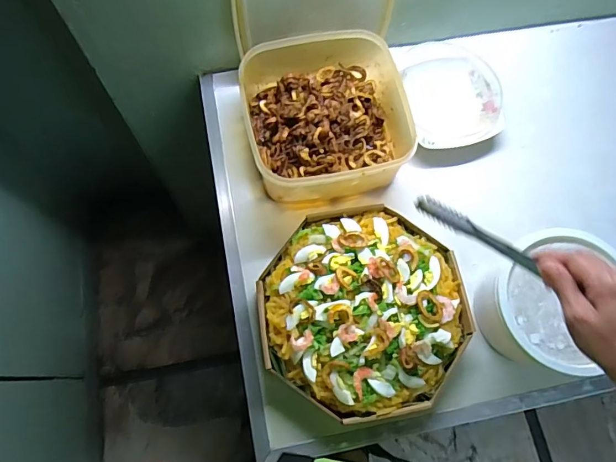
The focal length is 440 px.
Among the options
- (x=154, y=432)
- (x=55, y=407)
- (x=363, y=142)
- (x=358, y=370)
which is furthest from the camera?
(x=154, y=432)

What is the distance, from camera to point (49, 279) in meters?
1.059

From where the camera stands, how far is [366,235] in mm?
566

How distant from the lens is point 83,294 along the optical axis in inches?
46.82

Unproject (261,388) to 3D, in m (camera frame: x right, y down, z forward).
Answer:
(-0.058, 0.195, 0.544)

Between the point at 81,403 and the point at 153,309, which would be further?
the point at 153,309

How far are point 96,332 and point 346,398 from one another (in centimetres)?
99.1

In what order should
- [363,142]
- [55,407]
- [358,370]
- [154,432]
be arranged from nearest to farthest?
[358,370] < [363,142] < [55,407] < [154,432]

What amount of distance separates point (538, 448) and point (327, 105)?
1.118 meters

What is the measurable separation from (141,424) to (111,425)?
7.6cm

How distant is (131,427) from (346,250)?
3.127 ft

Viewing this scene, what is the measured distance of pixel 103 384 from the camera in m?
1.198

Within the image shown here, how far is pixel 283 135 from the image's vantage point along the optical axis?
0.617m

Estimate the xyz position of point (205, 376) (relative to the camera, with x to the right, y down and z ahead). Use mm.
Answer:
(-293, 417, 1261)

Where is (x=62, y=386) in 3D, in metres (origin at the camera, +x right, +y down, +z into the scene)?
(-0.582, 0.368, 1.043)

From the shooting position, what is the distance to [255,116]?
25.18 inches

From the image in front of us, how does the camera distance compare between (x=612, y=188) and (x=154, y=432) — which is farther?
(x=154, y=432)

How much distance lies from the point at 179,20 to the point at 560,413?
1331 millimetres

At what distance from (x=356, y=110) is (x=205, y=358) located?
910 mm

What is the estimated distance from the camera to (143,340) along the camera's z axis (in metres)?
1.236

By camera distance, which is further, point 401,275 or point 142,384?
point 142,384

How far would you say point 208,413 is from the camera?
1232 millimetres

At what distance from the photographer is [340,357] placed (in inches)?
20.14
